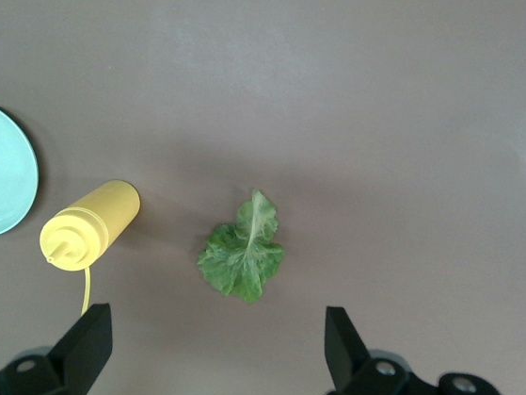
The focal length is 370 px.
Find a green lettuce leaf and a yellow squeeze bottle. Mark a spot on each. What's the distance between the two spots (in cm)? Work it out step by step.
Green lettuce leaf: pixel (240, 257), depth ~ 52.7 cm
Yellow squeeze bottle: pixel (79, 234), depth ~ 36.5 cm
Difference in the image plane ~ 17.0 cm
Depth difference = 52.7 - 36.5 = 16.2 cm
Total distance = sqrt(difference in the image plane**2 + depth difference**2) = sqrt(17.0**2 + 16.2**2) = 23.5 cm
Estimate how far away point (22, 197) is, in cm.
51.9
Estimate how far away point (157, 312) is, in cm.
56.9
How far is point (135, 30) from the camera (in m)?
0.480
